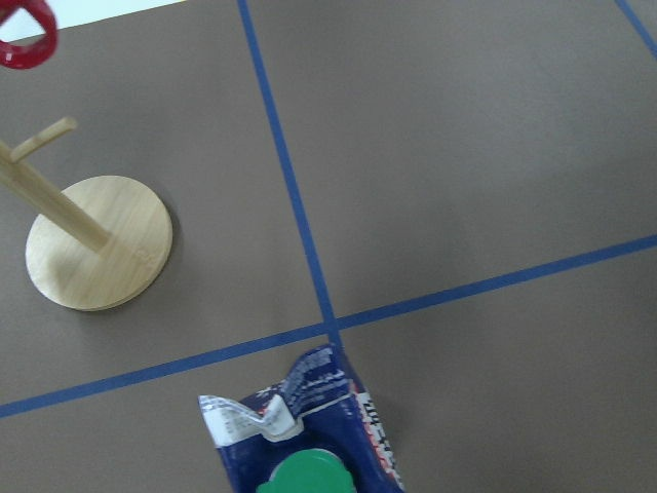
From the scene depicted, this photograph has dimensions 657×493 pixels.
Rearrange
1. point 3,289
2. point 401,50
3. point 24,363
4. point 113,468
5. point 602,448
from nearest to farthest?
point 602,448, point 113,468, point 24,363, point 3,289, point 401,50

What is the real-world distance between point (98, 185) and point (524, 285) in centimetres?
39.0

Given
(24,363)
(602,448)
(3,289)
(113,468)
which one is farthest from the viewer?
(3,289)

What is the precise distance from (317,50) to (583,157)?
28.1 cm

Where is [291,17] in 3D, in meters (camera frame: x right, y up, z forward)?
(-0.042, 0.253, 0.522)

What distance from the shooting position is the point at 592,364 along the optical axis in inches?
14.36

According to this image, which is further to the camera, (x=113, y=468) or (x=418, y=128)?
(x=418, y=128)

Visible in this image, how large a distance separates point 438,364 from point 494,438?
0.213 feet

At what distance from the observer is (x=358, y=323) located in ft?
1.28

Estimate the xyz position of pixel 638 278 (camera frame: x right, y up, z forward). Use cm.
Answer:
(25.0, -2.4, 38.5)

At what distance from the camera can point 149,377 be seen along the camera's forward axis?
0.39 metres

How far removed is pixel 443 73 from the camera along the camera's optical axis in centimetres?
47.7

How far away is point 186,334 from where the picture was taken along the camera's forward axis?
0.40 metres

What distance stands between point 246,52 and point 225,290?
263 mm

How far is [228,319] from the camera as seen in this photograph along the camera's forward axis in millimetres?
401

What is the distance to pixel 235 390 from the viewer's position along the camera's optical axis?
0.38 meters

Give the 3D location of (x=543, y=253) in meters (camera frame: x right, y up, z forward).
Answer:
(0.180, -0.003, 0.400)

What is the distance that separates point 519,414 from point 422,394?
0.238ft

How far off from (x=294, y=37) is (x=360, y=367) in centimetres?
35.2

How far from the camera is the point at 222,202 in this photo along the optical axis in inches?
17.41

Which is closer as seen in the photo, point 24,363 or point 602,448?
point 602,448

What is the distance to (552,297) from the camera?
386mm

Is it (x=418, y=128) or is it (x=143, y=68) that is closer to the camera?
(x=418, y=128)
